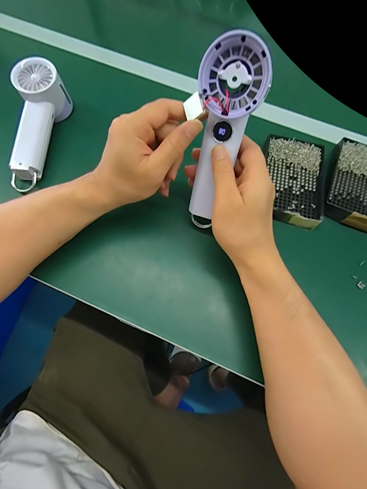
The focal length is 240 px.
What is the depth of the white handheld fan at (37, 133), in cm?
34.9
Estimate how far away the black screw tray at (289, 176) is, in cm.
35.8
